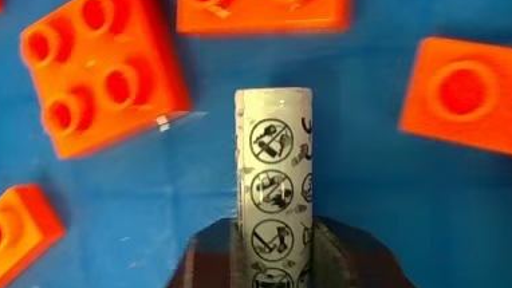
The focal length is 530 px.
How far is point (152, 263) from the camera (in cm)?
12.6
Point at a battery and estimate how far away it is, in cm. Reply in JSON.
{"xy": [275, 213], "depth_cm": 9.4}
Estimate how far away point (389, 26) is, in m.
0.097
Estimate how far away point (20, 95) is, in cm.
13.7
